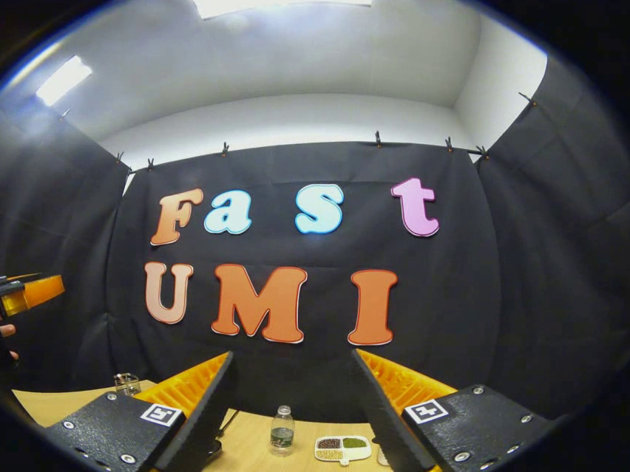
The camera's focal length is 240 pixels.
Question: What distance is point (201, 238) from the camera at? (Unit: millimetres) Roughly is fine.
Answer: 856 millimetres.

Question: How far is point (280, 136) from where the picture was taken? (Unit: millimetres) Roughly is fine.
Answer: 1752 millimetres.

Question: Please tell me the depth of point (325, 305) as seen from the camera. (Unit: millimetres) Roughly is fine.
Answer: 718 millimetres.

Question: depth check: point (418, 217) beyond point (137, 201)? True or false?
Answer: False.

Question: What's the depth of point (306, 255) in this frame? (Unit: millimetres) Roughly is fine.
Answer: 767 millimetres.

